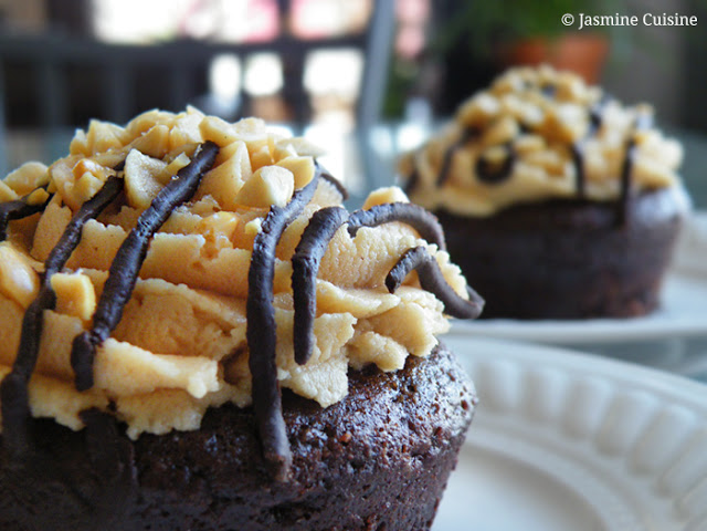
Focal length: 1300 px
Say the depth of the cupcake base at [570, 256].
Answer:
approximately 32.5 cm
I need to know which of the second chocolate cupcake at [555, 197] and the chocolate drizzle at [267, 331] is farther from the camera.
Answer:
the second chocolate cupcake
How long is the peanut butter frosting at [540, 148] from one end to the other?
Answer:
approximately 6.9 cm
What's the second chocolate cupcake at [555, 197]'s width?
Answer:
approximately 6.6 cm
